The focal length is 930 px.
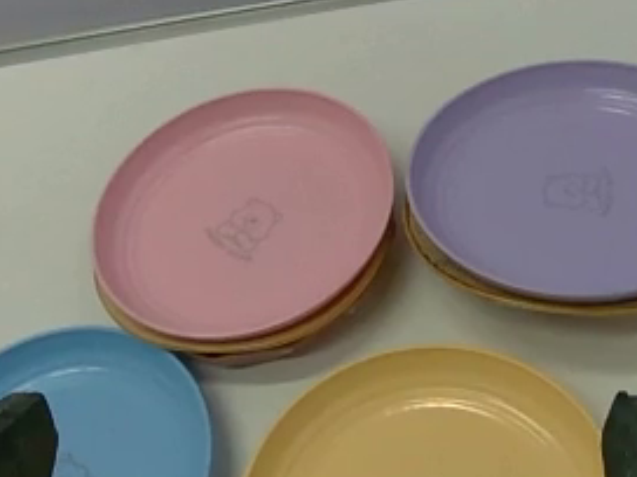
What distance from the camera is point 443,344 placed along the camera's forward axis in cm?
51.3

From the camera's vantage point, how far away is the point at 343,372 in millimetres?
514

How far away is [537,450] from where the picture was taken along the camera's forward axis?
19.10 inches

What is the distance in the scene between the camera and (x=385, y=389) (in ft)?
1.701

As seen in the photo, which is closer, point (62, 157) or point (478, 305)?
point (478, 305)

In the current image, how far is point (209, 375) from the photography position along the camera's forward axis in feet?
1.839

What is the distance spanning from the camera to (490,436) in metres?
0.496

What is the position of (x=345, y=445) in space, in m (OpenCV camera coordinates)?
(0.015, 0.116, 0.510)

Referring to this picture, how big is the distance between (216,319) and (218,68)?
262mm

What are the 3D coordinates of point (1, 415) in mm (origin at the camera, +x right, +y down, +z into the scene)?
(-45, 25, 129)

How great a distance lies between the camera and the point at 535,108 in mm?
596

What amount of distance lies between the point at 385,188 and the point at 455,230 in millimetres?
53

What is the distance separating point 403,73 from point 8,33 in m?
0.379

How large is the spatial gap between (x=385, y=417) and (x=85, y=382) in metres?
0.189

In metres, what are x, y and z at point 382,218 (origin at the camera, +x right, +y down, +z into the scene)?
(0.039, -0.011, 0.555)

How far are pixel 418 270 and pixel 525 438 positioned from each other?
0.133 meters

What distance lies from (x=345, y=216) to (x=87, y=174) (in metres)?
0.226

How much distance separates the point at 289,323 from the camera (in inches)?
20.44

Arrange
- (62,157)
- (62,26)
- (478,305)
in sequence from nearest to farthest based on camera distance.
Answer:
(478,305), (62,157), (62,26)

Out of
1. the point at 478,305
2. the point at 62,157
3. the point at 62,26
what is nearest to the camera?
the point at 478,305

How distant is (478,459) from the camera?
489 millimetres

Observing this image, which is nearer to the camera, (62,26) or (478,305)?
(478,305)
